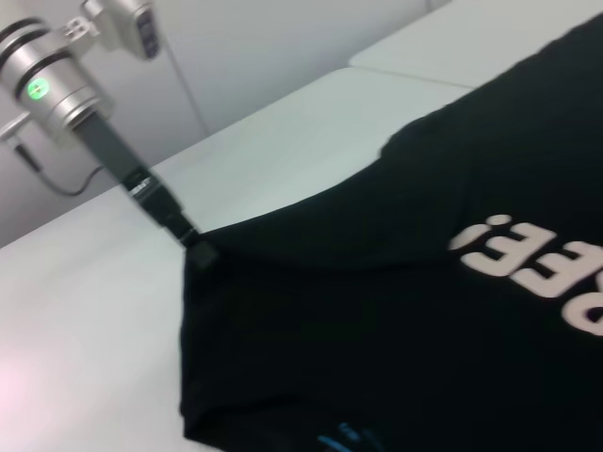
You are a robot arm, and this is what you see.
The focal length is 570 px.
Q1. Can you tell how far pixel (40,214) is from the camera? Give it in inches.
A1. 30.8 in

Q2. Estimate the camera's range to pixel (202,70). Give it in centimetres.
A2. 80.7 cm

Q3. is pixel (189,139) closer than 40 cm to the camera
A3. no

